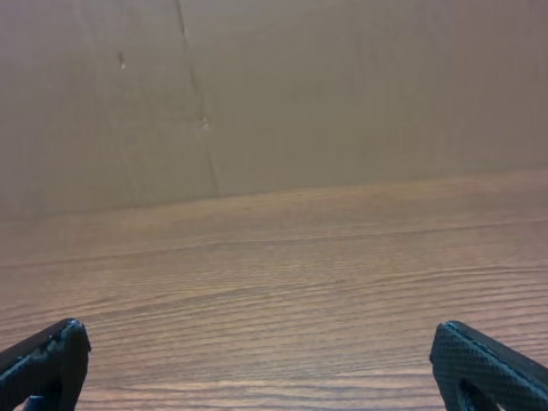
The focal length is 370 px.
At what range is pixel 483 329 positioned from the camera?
0.323m

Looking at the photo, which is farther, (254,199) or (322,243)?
(254,199)

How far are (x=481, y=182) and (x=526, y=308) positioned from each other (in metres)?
0.287

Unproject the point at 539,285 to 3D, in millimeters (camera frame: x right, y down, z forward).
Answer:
(255, 77, 363)

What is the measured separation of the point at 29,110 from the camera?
56.1 cm

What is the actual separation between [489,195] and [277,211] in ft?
0.994

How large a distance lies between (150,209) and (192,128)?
159 mm

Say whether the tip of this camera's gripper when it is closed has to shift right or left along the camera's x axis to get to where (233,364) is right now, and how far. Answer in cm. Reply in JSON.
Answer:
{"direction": "left", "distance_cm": 3.1}

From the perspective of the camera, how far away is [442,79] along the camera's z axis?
0.550 m

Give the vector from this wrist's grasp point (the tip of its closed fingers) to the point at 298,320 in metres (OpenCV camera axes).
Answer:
(0.027, 0.076, 0.262)

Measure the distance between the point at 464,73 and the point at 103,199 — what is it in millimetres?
610

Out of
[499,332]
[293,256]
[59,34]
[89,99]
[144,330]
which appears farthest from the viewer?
[89,99]

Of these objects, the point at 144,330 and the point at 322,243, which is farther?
the point at 322,243

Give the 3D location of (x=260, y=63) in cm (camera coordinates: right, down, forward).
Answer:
(-2.0, -20.7, 53.6)

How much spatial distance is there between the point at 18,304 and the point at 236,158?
35.8 cm

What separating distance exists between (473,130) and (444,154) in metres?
0.053

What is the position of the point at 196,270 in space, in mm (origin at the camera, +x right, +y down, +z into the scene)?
(-95, 79, 451)

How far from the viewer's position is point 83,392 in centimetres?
30.5

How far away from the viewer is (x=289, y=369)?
12.07 inches

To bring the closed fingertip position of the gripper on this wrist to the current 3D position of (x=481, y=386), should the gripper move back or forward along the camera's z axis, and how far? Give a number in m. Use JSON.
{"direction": "back", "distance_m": 0.017}

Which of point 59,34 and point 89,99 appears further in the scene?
point 89,99

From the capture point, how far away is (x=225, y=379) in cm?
30.3

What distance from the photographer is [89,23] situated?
0.506 metres

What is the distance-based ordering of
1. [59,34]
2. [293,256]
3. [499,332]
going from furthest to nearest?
[59,34]
[293,256]
[499,332]

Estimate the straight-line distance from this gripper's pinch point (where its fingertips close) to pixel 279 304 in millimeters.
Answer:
293

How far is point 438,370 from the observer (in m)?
0.095

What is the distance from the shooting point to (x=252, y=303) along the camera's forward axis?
15.18 inches
